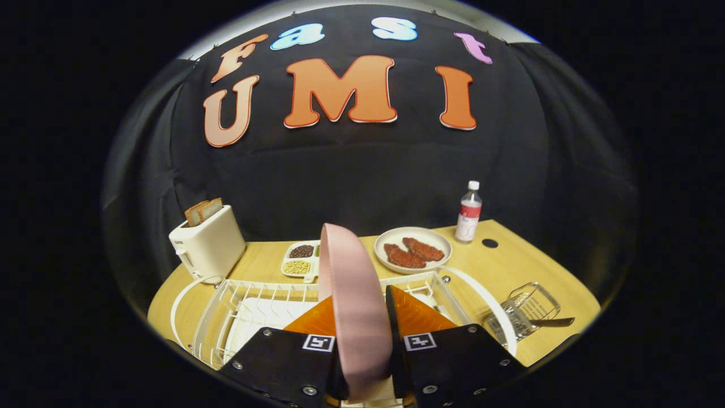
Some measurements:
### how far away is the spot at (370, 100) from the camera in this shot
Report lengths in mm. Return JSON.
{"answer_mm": 483}

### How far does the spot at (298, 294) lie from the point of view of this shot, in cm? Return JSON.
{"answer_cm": 30.7}

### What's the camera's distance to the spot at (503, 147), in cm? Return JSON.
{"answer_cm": 56.1}

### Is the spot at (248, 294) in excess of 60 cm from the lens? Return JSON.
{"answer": false}

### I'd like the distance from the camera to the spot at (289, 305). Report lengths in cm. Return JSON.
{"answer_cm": 27.4}

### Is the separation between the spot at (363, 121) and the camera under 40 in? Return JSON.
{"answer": true}

